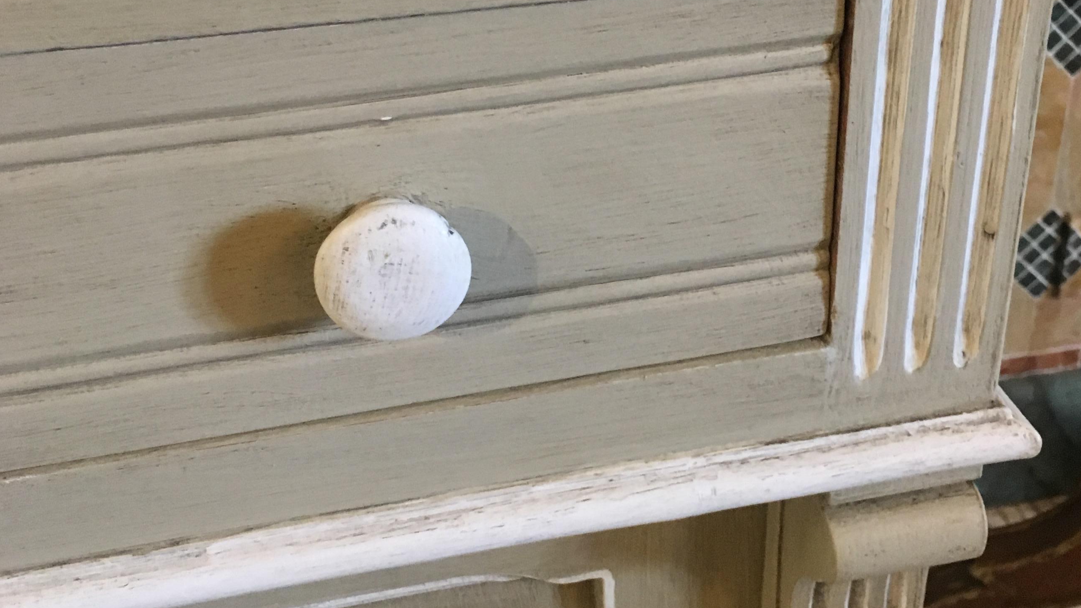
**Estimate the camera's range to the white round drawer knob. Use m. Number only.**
0.508

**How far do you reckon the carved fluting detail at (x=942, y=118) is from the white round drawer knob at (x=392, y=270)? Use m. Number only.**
0.152

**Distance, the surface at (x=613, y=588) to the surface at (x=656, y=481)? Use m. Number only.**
0.055

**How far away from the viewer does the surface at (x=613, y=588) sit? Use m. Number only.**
0.595

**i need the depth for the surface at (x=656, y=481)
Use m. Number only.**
0.555

